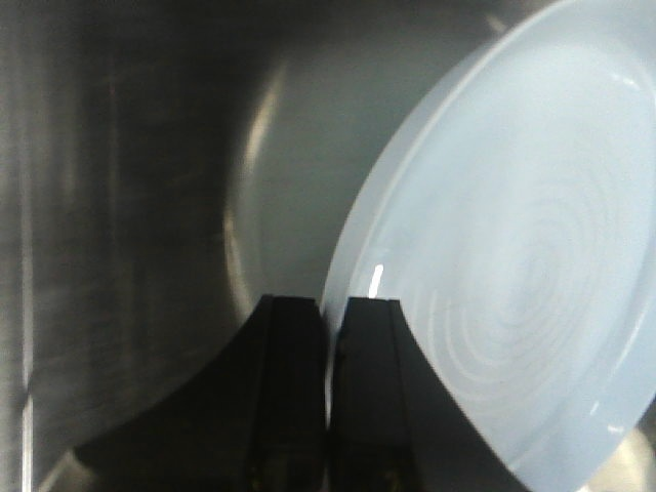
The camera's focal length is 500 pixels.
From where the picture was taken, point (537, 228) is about 16.2 centimetres away.
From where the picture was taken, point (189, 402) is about 7.4 centimetres away.
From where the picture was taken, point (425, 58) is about 18.4 centimetres away.
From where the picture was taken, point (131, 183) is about 15.8 centimetres away.
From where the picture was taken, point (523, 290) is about 16.5 centimetres away.
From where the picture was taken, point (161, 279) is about 16.7 centimetres away.
